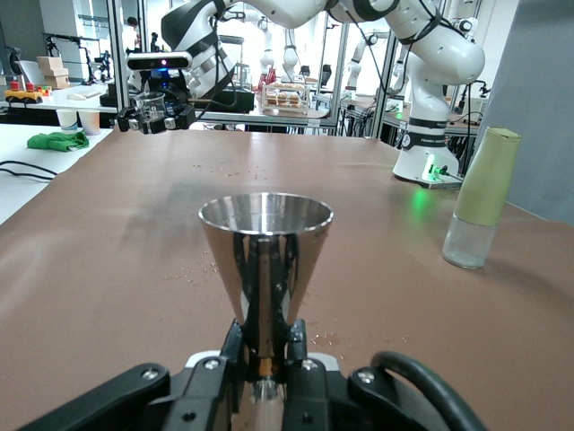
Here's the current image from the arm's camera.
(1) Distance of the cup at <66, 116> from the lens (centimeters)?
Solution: 129.7 cm or so.
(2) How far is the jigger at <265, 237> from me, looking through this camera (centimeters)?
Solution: Roughly 10.6 cm from the viewpoint.
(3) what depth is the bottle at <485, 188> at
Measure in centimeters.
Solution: Close to 55.1 cm.
